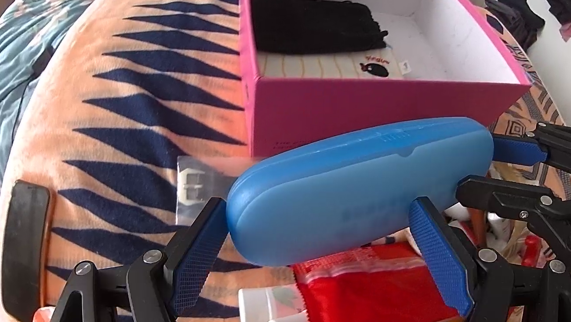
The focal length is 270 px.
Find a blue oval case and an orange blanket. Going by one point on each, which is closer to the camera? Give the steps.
Blue oval case: pixel (354, 184), depth ≈ 10.4 cm
Orange blanket: pixel (121, 91), depth ≈ 23.0 cm
Compare the depths: 10.4 < 23.0
Answer: blue oval case
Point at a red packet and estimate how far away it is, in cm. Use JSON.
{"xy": [376, 294], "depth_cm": 14.0}
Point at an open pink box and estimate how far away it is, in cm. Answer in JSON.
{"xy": [363, 113], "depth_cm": 20.0}
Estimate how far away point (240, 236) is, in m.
0.096
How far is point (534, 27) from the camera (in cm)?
116.7
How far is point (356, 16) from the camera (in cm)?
33.9
